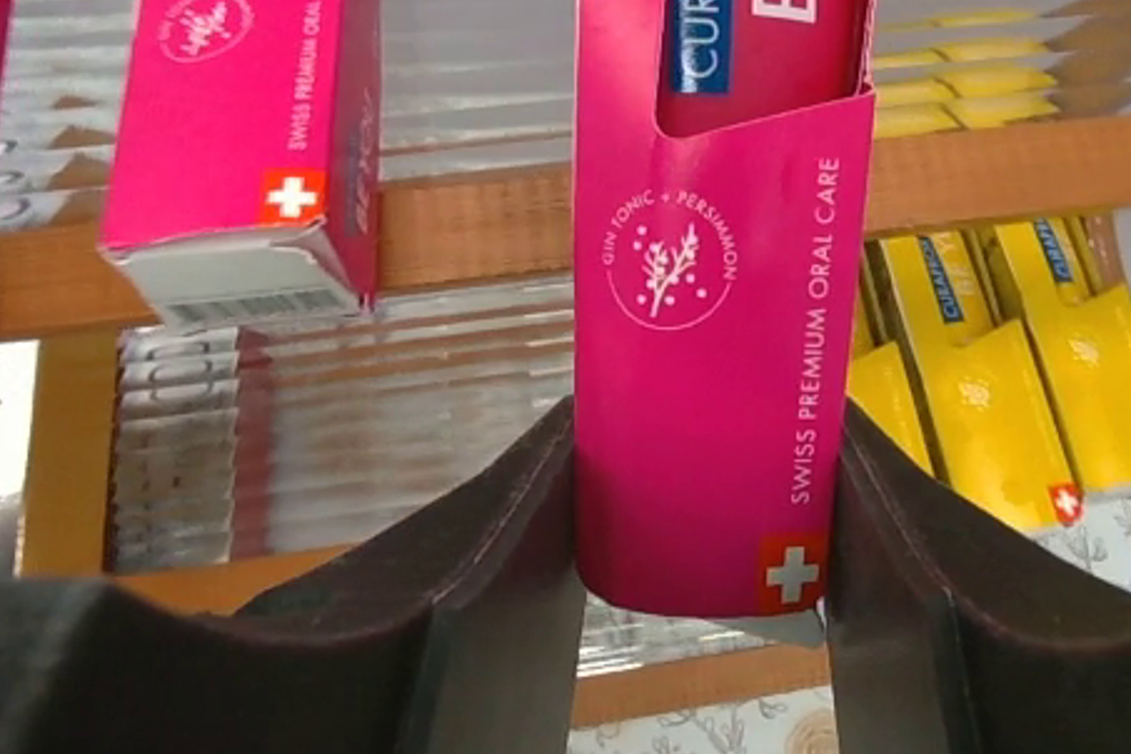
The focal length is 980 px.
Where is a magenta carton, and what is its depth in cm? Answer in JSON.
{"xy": [240, 215], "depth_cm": 14.7}
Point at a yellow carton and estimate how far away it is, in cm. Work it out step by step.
Position in the image: (999, 450)
Edge pixels: (923, 400), (1034, 363)
Span in pixels = √((1034 - 923)² + (400 - 363)²) = 117 px
Actual span ≈ 3.6 cm
Distance from the camera = focal length × actual span / span in pixels = 980 × 3.6 / 117 = 30.2 cm
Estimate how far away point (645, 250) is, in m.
0.112
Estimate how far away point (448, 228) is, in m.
0.192
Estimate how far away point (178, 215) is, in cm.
14.8
